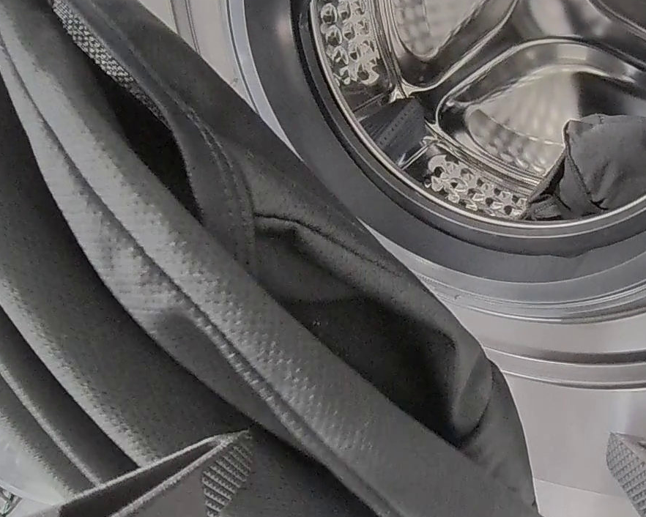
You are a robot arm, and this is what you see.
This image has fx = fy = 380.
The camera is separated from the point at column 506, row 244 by 11 inches.
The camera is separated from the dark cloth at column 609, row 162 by 9 inches.
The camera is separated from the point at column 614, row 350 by 8 inches.
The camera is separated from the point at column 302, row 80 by 11 inches.
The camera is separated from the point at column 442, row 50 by 17 inches.
